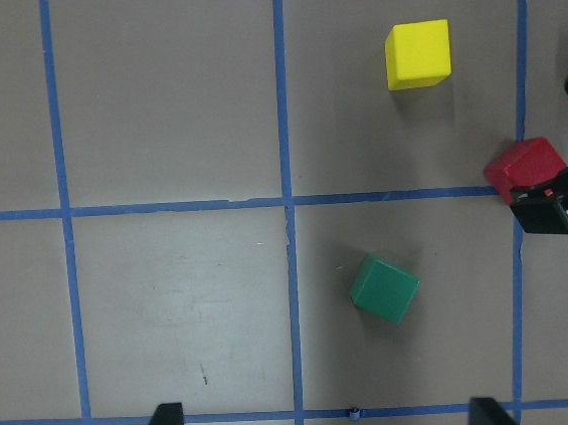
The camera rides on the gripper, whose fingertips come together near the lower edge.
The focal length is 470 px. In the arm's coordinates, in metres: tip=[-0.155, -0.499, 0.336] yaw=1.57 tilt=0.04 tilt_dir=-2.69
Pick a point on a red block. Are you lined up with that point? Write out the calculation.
Red block: pixel (532, 161)
Where the gripper would land: (306, 272)
Gap right in the picture ≈ 0.210 m
Gap up in the picture ≈ 0.109 m
Picture right, in the arm's axes = (cos(yaw), sin(yaw)) = (cos(1.57), sin(1.57)) = (0.001, 1.000)
Picture up, in the arm's axes = (-sin(yaw), cos(yaw)) = (-1.000, 0.001)
Move = gap right * picture right + gap up * picture up = 0.210 * (0.001, 1.000) + 0.109 * (-1.000, 0.001) = (-0.109, 0.210) m
Target = tip + move = (-0.155, -0.499) + (-0.109, 0.210) = (-0.264, -0.289) m
Distance to move = sqrt((-0.109)^2 + 0.210^2) = 0.237 m
Lined up (within 0.02 m)? 0.237 >= 0.02, so no
